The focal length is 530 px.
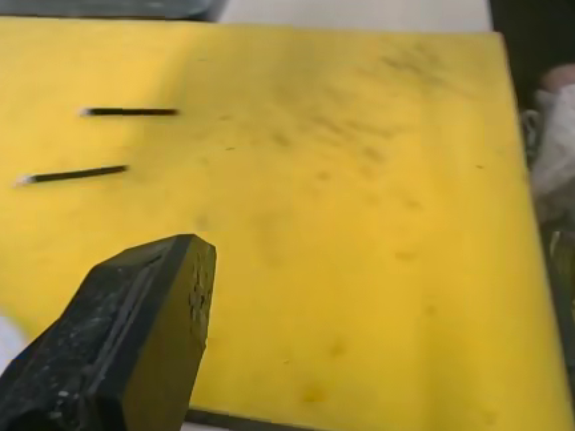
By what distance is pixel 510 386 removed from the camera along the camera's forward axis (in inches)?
6.71

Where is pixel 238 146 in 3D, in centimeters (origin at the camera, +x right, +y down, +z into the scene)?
(-2.4, -3.4, 26.8)

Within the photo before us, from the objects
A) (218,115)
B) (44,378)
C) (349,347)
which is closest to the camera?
(44,378)

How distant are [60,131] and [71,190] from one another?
5.2 cm

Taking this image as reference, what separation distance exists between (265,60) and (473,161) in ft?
0.487

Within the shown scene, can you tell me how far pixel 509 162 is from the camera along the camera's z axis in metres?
0.244

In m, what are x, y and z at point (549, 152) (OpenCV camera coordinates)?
(0.342, -0.082, 0.658)

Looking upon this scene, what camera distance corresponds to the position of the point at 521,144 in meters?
0.253

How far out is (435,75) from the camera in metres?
0.303

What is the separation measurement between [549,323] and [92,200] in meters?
0.199

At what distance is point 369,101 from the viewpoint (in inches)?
11.37

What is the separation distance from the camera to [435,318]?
191mm

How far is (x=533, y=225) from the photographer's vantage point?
21.6 cm

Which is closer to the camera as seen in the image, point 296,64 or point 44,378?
point 44,378

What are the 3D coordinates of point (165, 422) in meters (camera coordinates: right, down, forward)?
(-0.016, 0.028, 0.073)

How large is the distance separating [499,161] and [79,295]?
218 millimetres

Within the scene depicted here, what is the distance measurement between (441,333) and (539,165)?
56.2 centimetres

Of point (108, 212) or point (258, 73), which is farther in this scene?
point (258, 73)

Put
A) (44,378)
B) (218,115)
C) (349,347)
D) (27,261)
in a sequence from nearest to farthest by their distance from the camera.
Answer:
(44,378) < (349,347) < (27,261) < (218,115)

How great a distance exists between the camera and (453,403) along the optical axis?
0.555 feet

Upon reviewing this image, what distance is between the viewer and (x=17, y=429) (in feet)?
0.187

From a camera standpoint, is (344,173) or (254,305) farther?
(344,173)

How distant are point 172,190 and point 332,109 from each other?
0.321 feet
